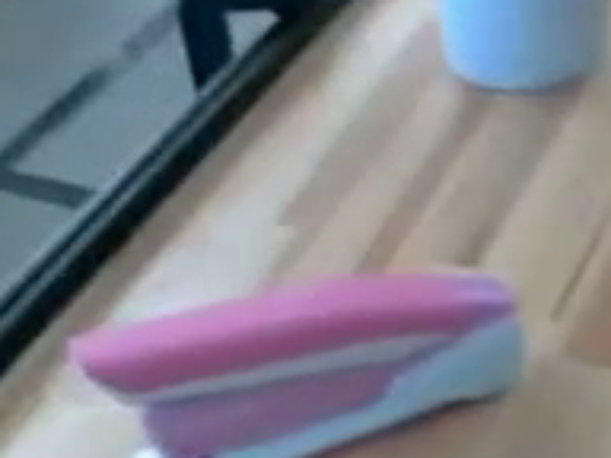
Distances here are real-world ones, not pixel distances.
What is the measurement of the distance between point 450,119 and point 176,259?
186mm

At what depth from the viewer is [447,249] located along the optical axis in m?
0.522

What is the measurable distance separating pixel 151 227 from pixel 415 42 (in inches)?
9.20

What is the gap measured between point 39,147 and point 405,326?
2.298m

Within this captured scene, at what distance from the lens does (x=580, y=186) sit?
0.547 m

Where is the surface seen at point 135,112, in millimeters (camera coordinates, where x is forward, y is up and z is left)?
(2664, 287, 428)

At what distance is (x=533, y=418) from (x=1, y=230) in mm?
2037

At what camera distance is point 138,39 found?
2.996m

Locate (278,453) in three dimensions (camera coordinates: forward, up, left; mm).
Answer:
(410, -91, 11)

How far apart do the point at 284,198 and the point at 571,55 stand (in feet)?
0.638

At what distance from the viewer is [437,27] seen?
710mm

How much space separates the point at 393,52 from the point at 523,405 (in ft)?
1.060

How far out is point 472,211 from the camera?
0.543m

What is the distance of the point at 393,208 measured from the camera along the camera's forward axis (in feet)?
1.824

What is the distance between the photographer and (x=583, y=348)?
452 mm

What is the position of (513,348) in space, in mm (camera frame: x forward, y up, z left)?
(424, -50, -87)

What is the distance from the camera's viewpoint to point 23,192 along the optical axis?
242.2 cm

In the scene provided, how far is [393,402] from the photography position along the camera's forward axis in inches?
16.38
